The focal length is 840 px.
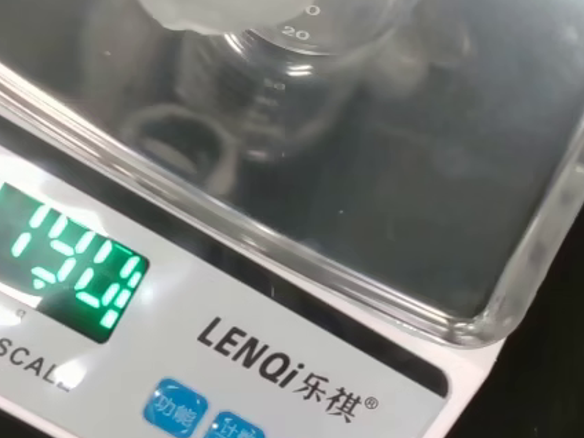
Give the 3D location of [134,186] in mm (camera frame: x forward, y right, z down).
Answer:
(181, -34, -7)

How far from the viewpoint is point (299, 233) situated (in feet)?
0.60

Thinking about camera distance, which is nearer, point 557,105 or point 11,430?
point 557,105

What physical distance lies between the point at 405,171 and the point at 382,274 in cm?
2.6

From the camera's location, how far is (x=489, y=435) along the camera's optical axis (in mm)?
253

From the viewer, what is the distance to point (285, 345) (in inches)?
7.96

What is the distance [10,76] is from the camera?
0.600 ft

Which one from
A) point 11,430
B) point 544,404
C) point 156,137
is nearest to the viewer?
point 156,137

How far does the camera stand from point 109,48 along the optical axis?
191mm

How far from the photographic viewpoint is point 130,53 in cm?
19.1

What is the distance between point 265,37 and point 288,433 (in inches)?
3.79

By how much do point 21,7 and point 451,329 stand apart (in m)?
0.12

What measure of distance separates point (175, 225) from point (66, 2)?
5.5 cm

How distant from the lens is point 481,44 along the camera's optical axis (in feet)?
0.65

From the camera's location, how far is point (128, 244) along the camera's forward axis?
0.657 feet

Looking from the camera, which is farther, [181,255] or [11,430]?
[11,430]

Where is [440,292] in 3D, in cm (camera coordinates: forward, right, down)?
(18.1, 3.2, 1.6)

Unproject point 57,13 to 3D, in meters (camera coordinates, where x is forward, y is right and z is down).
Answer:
(0.190, -0.052, -0.046)

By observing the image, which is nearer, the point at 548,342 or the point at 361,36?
the point at 361,36

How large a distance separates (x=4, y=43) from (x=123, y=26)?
2.5 centimetres

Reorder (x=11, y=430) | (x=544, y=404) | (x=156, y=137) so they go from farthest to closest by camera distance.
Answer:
1. (x=544, y=404)
2. (x=11, y=430)
3. (x=156, y=137)

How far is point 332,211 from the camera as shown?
0.19m

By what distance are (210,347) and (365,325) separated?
38 millimetres
